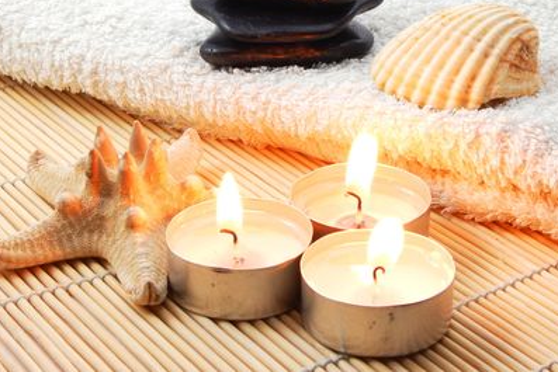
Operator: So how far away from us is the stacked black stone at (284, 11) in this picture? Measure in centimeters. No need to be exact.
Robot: about 52 cm
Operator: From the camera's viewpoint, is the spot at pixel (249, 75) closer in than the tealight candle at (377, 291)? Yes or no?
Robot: no
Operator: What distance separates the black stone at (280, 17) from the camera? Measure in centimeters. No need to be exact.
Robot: about 52 cm
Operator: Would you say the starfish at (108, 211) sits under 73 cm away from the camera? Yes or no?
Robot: yes
